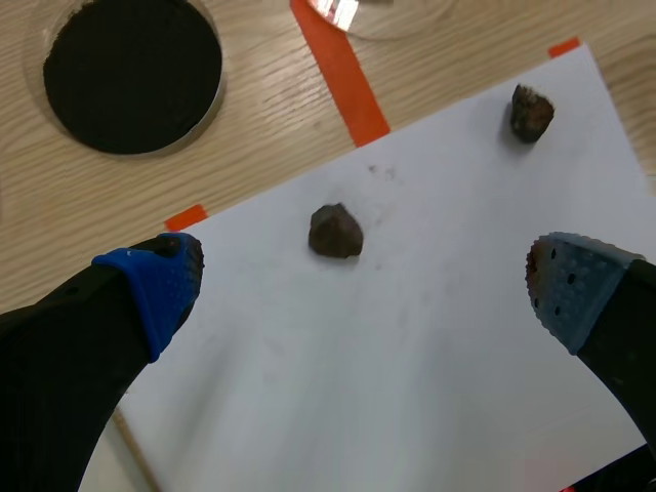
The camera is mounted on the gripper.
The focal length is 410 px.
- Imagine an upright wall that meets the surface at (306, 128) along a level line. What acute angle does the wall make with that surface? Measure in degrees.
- 90 degrees.
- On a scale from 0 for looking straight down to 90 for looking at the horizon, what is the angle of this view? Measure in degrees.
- 5 degrees.
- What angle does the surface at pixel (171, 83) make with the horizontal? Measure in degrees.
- 2 degrees.
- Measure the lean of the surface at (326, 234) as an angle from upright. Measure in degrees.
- 51 degrees.
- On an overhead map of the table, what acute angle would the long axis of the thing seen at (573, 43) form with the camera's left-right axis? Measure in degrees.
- 26 degrees.
